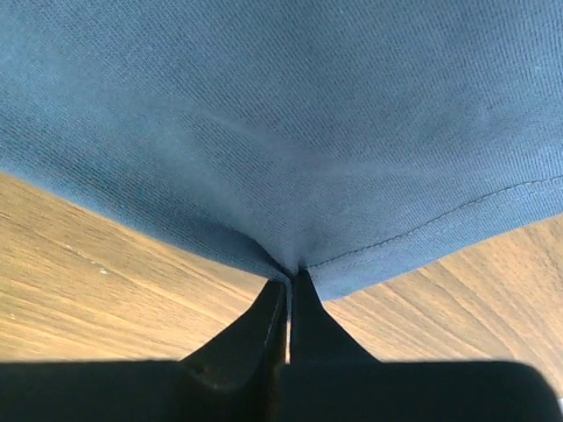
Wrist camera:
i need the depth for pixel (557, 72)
around 8.9 centimeters
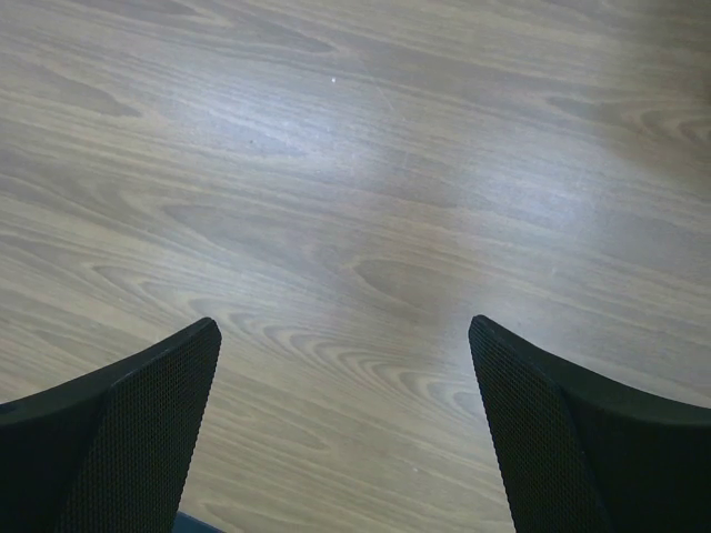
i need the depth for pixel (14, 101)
around 34.5 centimeters
